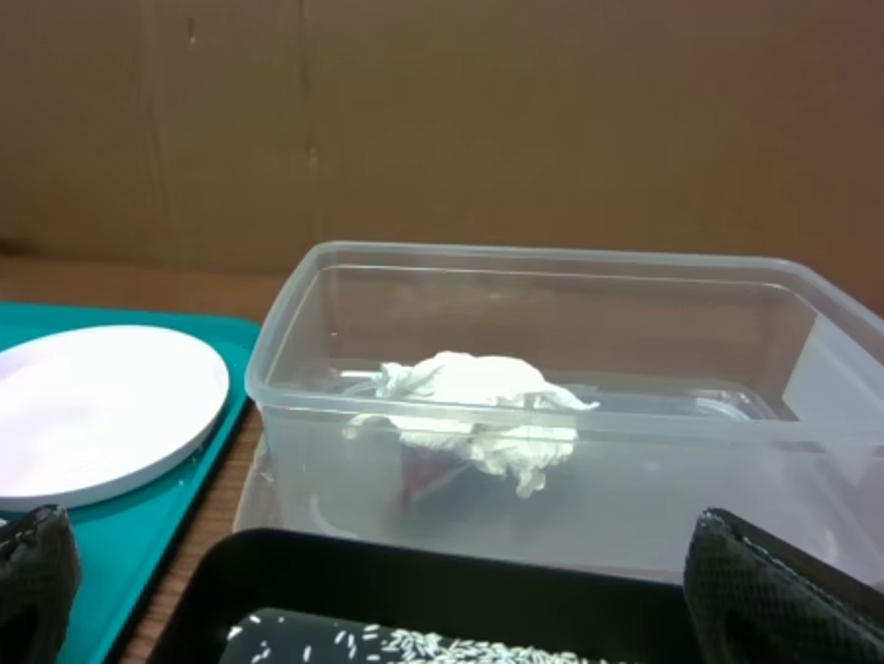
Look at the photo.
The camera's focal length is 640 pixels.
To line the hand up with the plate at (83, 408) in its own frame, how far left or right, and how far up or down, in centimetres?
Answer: left by 19.8 centimeters / down by 16.6 centimeters
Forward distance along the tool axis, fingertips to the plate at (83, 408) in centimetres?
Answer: 28.3 centimeters
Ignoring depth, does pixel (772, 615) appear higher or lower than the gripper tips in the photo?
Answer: lower
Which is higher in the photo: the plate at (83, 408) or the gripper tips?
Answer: the plate at (83, 408)
